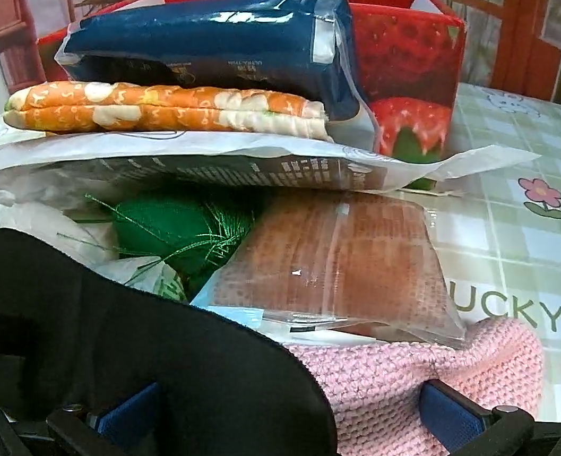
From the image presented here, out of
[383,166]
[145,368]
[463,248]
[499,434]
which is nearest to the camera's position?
[499,434]

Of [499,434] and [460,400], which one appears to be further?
[460,400]

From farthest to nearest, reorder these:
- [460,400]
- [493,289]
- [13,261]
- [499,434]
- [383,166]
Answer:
1. [493,289]
2. [13,261]
3. [383,166]
4. [460,400]
5. [499,434]

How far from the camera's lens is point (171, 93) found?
0.16 meters

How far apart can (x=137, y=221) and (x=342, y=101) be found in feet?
0.37

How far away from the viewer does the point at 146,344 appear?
4.92 inches

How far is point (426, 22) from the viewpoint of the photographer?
0.642ft

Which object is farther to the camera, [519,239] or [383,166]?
[519,239]

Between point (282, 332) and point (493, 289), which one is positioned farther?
point (493, 289)

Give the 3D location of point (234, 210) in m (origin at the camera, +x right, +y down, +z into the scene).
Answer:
(-0.023, -0.009, 0.200)

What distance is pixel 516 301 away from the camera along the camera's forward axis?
196mm

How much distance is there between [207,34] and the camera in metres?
0.14

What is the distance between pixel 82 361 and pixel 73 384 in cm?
1.1

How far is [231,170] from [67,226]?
0.10 meters

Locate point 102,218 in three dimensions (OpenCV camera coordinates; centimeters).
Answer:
(-10.0, -0.8, 20.9)

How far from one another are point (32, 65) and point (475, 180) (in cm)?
98.0

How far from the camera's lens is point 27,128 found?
167mm

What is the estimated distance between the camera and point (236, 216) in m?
0.20

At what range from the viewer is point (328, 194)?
200 mm

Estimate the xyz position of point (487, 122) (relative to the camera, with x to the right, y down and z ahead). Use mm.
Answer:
(216, -120, 371)

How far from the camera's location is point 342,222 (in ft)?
0.59

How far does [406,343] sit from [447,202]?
0.16 meters

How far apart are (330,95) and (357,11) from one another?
81 millimetres
